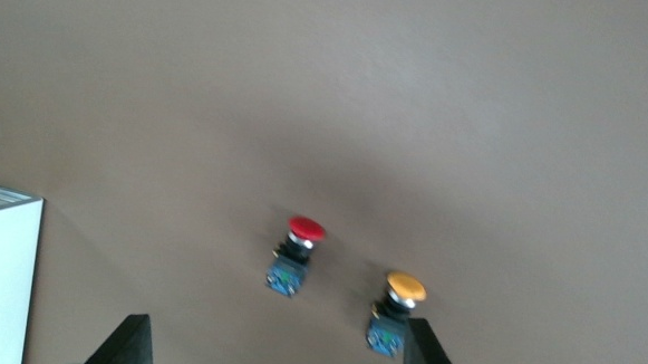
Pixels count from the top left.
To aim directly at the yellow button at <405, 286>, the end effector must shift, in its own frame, down.
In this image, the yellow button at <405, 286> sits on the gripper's right.
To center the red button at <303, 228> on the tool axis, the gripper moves 0.3 inches to the right and 1.2 inches down.
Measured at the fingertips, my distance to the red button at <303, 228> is 11.0 inches.
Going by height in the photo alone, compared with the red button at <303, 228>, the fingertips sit lower.
